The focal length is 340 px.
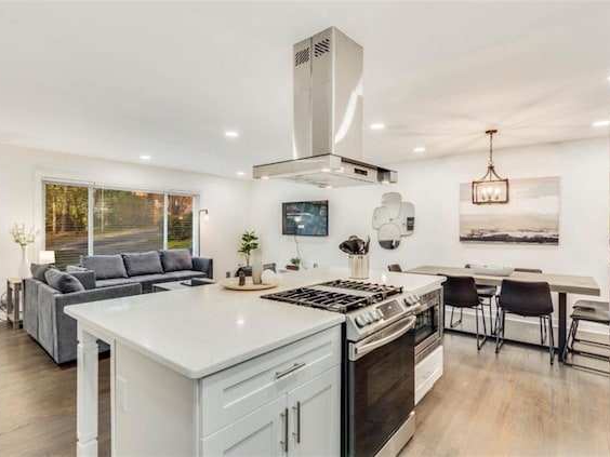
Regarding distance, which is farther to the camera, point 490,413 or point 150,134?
point 150,134

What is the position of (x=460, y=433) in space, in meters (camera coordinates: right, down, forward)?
(1.03, 1.37, 2.32)

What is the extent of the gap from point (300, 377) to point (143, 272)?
5041 mm

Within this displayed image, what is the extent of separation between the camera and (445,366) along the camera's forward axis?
338 cm

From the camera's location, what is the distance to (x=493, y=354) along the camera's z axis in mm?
3703

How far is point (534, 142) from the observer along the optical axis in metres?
4.51

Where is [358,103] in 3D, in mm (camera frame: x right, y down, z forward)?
(354, -836, 2296)

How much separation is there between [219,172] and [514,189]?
5152 millimetres

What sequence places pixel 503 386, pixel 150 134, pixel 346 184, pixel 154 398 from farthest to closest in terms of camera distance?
pixel 150 134
pixel 503 386
pixel 346 184
pixel 154 398

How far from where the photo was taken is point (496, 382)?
10.00 ft

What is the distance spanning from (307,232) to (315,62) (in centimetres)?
507

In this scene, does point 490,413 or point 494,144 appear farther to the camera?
point 494,144

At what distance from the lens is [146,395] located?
1315 millimetres

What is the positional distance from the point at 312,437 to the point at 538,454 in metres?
1.58

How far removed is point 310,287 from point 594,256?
13.2 ft

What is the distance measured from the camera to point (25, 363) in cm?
319

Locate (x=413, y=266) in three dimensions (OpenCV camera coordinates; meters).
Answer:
(1.81, 0.63, 5.80)

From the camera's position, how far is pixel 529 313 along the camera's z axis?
3531 mm

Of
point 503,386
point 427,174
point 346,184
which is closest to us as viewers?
point 346,184

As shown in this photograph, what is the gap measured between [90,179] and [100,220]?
2.31ft

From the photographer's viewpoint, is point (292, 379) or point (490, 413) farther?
point (490, 413)

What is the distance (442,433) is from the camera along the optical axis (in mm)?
2321

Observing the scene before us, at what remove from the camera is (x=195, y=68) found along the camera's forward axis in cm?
245
